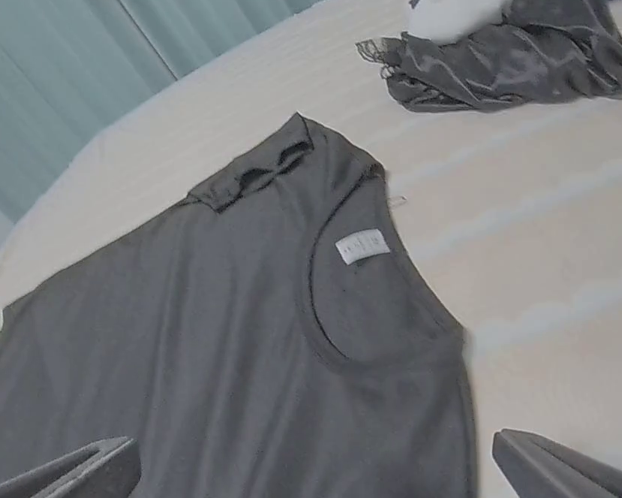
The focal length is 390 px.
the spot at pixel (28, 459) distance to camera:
273 mm
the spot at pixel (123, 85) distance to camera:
1634 mm
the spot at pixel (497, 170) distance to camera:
256 mm
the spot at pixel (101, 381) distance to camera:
299 mm
